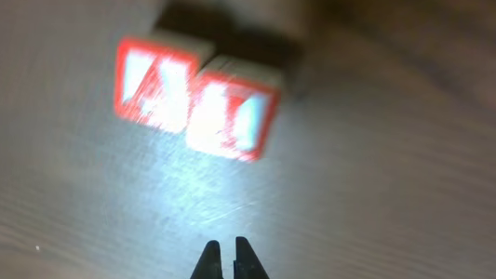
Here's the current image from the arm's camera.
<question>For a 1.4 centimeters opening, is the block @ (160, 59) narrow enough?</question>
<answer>No.</answer>
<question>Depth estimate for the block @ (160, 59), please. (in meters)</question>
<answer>0.105 meters.</answer>
